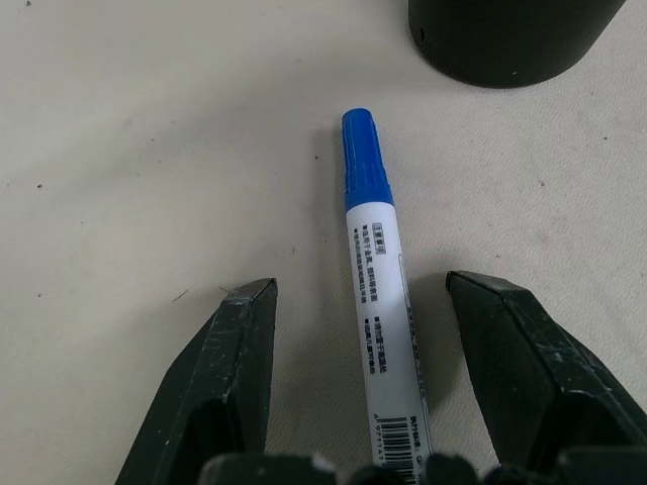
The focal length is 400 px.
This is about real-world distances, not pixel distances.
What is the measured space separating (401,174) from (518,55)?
0.048 metres

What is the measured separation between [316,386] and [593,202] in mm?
94

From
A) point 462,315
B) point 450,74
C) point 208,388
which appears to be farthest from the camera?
point 450,74

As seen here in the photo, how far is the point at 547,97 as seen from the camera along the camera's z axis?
0.418ft

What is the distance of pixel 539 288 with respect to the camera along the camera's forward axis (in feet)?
0.350

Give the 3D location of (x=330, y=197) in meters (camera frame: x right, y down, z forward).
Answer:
(0.002, -0.015, 0.125)

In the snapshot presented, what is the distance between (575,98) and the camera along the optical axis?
12.6 cm

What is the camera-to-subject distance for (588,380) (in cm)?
6.1

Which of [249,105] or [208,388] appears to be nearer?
[208,388]

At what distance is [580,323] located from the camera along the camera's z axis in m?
0.102

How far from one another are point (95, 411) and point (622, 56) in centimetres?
19.8

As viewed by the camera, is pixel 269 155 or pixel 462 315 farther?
pixel 269 155

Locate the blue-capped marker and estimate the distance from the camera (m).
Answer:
[379, 293], 0.097 m

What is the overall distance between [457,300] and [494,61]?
7.6 centimetres

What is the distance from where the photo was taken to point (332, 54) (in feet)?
0.479

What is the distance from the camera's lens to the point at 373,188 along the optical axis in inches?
4.17

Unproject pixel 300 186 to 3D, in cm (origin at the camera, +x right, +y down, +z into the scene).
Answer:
(-0.8, -1.9, 12.8)

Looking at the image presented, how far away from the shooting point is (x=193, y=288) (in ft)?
0.399
